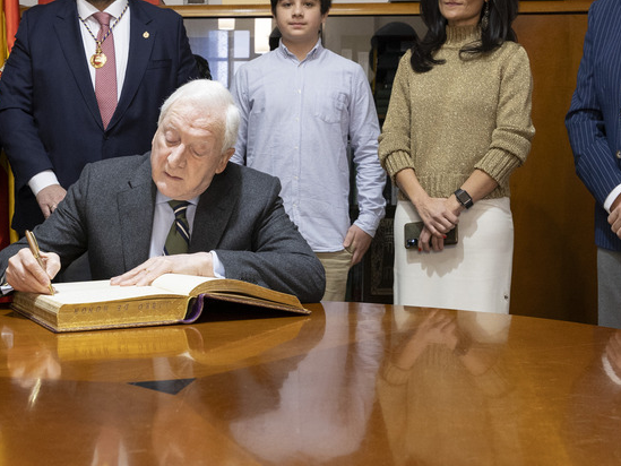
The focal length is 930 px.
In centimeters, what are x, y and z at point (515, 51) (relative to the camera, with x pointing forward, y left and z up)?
(310, -65, 58)

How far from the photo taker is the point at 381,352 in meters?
1.44

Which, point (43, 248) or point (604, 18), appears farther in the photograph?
point (604, 18)

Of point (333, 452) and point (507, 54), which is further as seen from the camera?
point (507, 54)

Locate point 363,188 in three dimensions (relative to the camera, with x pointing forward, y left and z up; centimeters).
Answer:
(328, -18, 15)

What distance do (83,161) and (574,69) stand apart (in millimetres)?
2317

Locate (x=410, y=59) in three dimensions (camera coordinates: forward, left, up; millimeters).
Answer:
(3175, -325, 578)

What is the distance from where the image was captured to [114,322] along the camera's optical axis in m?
1.57

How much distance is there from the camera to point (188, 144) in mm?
2033

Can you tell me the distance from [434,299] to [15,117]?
1478 mm

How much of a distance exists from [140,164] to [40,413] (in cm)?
118

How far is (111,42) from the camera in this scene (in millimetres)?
3152

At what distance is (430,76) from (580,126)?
0.56m

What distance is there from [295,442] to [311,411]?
0.13 metres

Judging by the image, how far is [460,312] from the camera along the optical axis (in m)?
1.84

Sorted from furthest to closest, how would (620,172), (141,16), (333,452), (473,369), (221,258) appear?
(141,16), (620,172), (221,258), (473,369), (333,452)

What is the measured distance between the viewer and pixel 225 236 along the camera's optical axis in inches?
82.0

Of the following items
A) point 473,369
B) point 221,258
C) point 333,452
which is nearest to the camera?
point 333,452

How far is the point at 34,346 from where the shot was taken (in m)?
1.40

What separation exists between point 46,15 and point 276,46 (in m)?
0.85

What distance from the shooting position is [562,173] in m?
4.29

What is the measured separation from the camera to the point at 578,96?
2836 millimetres

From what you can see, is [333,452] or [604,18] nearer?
[333,452]
